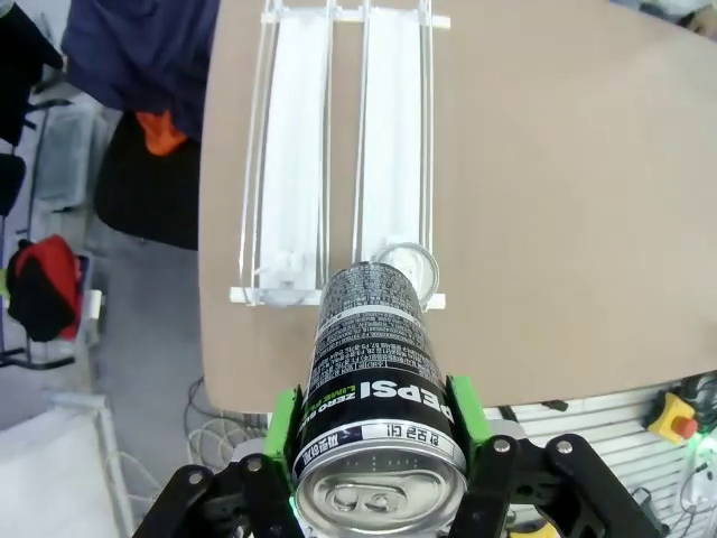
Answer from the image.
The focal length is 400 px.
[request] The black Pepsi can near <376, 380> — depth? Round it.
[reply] 13 cm or so.
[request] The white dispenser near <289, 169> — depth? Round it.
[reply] 45 cm or so.
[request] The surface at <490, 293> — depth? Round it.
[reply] 47 cm or so.
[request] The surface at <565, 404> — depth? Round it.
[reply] 60 cm or so.
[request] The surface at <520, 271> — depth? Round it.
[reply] 47 cm or so.
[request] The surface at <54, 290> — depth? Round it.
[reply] 110 cm or so.
